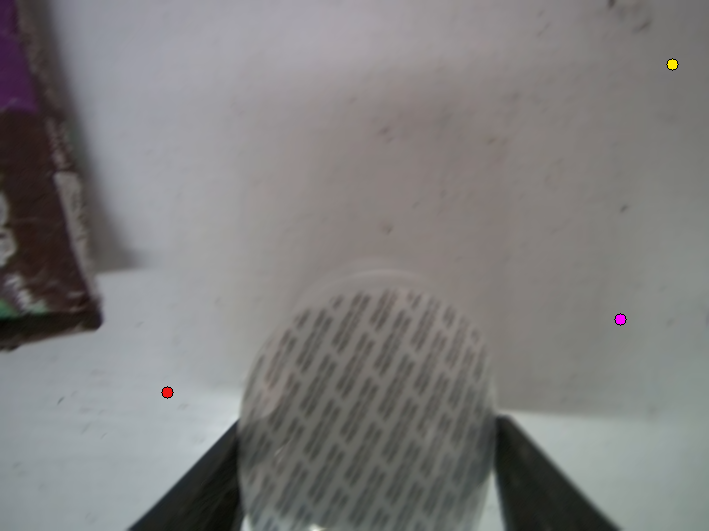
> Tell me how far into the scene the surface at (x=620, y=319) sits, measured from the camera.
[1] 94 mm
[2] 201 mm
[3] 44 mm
[1] 94 mm
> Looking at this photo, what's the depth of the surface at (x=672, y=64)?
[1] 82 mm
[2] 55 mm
[1] 82 mm
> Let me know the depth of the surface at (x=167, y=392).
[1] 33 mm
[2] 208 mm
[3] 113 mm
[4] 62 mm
[3] 113 mm
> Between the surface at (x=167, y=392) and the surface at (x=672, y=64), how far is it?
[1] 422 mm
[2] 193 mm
[2] 193 mm
